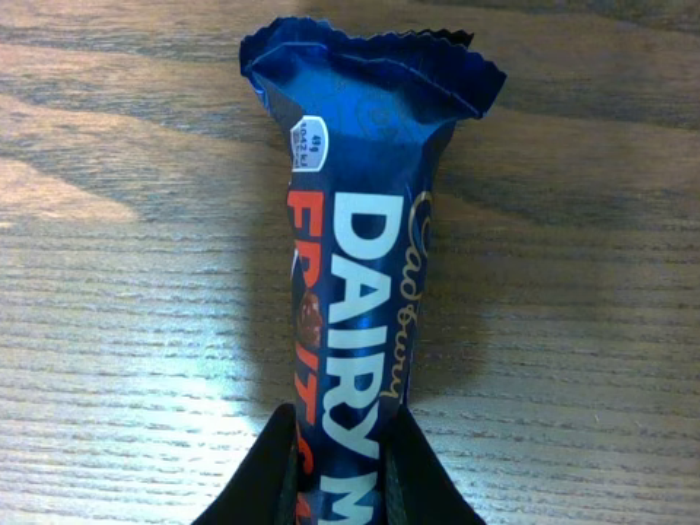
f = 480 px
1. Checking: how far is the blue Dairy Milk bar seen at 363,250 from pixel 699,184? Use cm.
6.6cm
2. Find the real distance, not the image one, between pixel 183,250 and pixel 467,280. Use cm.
5.8cm
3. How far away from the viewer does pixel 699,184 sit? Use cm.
8.7cm
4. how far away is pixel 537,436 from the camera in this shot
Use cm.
10.1cm
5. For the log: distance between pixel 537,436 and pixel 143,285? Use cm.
8.9cm
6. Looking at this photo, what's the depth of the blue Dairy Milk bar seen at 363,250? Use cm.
6.6cm
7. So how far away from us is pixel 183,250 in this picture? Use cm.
9.6cm
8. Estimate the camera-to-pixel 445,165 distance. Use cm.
8.9cm
